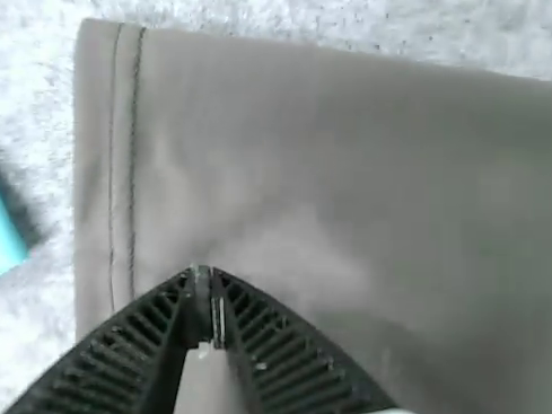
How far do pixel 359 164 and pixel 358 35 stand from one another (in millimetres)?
39

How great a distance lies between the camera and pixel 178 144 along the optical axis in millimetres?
148

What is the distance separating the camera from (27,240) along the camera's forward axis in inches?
6.12

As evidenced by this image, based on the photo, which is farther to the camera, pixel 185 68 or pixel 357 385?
pixel 185 68

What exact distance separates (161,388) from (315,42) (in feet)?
0.348

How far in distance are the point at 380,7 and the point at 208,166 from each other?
2.70 inches

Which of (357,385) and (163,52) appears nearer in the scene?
(357,385)

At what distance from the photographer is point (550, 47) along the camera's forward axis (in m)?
0.158

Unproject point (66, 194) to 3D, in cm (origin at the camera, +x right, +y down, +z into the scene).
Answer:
(-6.5, -0.4, 15.3)

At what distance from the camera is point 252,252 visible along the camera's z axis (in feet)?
0.499

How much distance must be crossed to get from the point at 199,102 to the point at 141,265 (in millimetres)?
52

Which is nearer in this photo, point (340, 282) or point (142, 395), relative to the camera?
point (142, 395)

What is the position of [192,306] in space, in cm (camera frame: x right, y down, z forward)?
(-2.0, 2.3, 11.9)

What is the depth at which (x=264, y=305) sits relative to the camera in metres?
0.112

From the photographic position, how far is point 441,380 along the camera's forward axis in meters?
0.157

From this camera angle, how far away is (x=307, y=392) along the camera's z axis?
8.8 centimetres

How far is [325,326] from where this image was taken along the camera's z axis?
15.6cm

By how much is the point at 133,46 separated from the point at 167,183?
0.133 ft

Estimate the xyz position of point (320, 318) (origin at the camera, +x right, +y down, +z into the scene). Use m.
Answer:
(0.013, 0.033, 0.155)

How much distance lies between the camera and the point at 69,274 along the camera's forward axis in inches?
6.19
